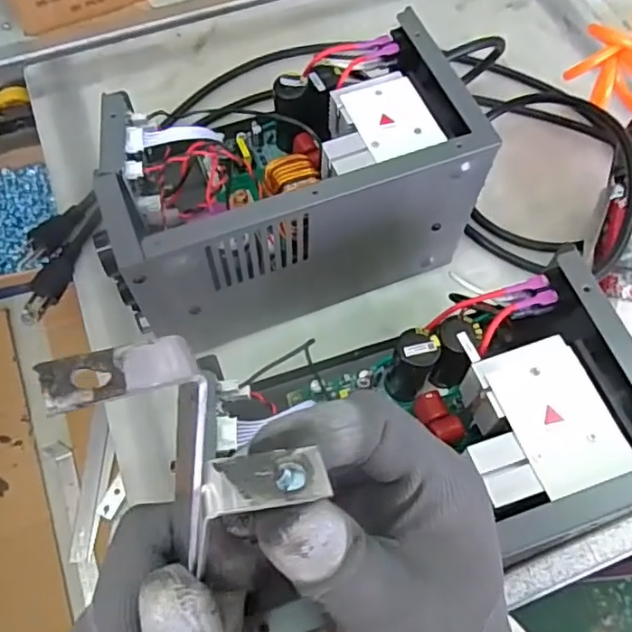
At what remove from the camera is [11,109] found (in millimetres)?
619

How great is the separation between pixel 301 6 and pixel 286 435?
61.7 centimetres

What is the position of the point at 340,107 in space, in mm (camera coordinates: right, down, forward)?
(17, -145, 418)

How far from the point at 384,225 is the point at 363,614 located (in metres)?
0.297

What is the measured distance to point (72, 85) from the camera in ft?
1.995

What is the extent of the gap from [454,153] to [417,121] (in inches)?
1.61

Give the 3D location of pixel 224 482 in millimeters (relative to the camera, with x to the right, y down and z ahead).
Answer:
(-24, 43, 160)

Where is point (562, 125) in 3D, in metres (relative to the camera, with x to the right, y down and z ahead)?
(0.234, -0.181, 0.579)

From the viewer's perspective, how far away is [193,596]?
180mm

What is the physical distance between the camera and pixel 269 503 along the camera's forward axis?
0.159 meters

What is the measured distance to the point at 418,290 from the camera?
50.3cm

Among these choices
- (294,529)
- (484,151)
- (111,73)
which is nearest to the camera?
(294,529)

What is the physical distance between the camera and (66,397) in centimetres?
12.5

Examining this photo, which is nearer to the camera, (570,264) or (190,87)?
(570,264)

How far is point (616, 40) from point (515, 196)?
146mm

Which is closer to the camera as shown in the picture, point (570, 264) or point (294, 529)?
point (294, 529)

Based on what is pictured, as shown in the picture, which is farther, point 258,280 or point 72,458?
point 72,458

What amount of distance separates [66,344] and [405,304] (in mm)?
318

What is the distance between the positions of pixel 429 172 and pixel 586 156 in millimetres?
255

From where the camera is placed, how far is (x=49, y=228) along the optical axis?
0.514 m

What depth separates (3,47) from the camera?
618mm

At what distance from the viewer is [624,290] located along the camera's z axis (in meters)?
0.472

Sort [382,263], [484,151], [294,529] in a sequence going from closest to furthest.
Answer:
[294,529] < [484,151] < [382,263]
